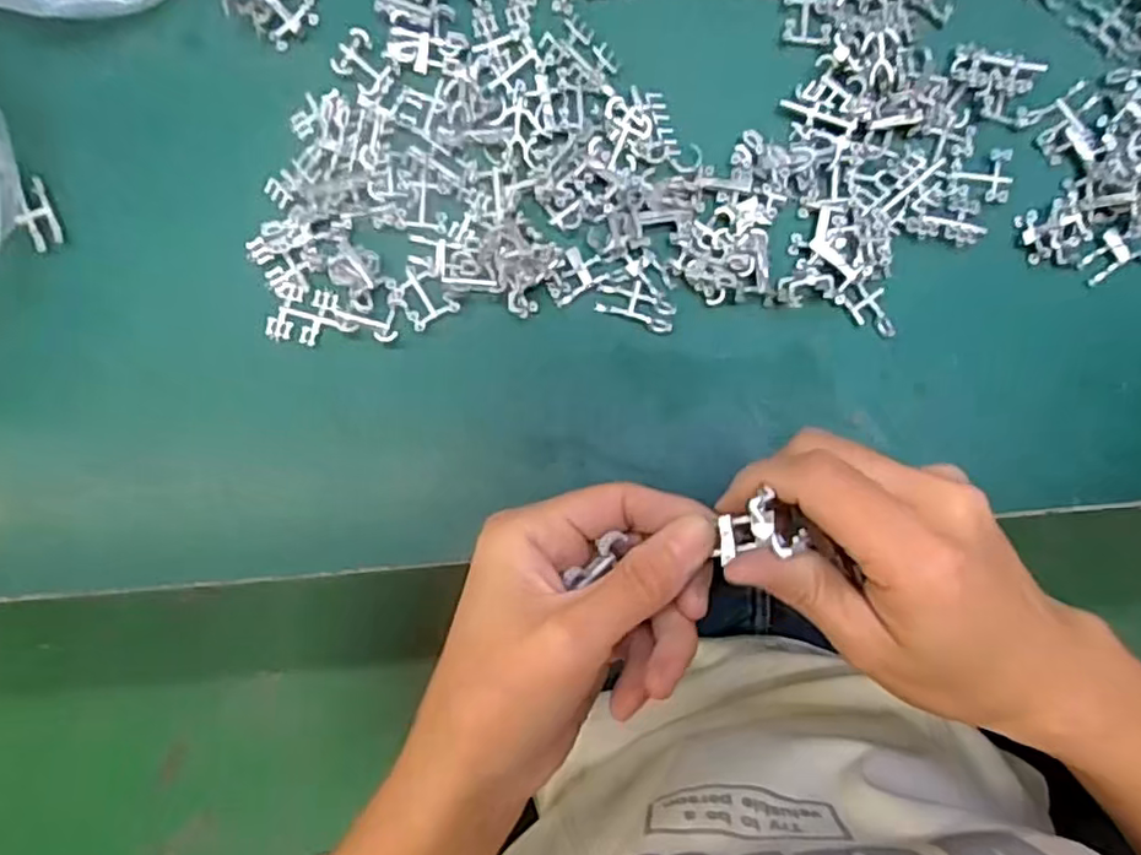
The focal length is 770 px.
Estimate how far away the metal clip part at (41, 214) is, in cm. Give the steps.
Edge pixels: (24, 181), (51, 252)
Physical span ≈ 3.3 cm
Span in the image = √((51 - 24)² + (252 - 181)²) = 76 px
Distance = focal length · physical span / span in the image = 770 · 3.3 / 76 = 33.4 cm
